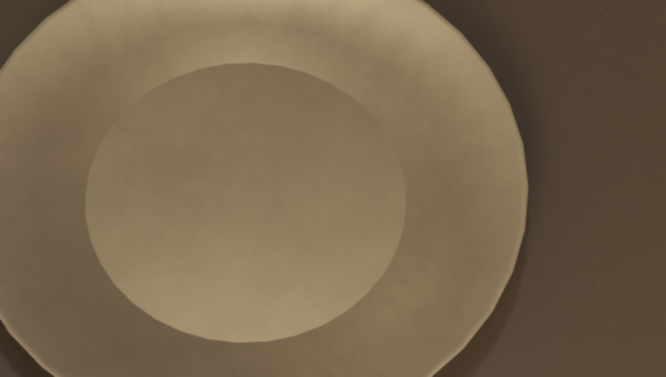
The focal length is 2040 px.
[request] What's the 3D distance the plate at (253, 189) to pixel (80, 162)?
[reply] 8.3 centimeters
[request] What's the depth to pixel (503, 219)?
[reply] Estimated at 94.3 centimeters.
[request] Is the gap between the camera and the plate at (253, 189) smaller than 200 centimeters? Reply YES or NO.
[reply] YES.
[request] camera to pixel (30, 27) distance pls
[reply] I'd estimate 101.4 centimeters.
[request] Report the depth value at pixel (604, 368).
[reply] I'd say 93.0 centimeters.
